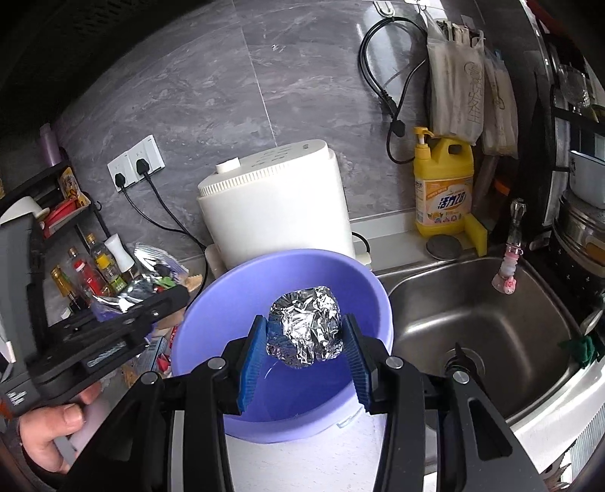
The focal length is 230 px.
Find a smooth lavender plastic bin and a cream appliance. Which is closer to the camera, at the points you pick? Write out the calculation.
Smooth lavender plastic bin: pixel (322, 407), depth ≈ 11.4 cm
Cream appliance: pixel (280, 198), depth ≈ 25.8 cm
Depths: 11.4 < 25.8
Answer: smooth lavender plastic bin
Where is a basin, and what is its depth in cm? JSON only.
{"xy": [442, 306], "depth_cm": 44.2}
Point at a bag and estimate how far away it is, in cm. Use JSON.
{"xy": [458, 105], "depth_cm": 29.1}
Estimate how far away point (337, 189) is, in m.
0.282
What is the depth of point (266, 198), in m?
0.256
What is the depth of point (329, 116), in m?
0.395
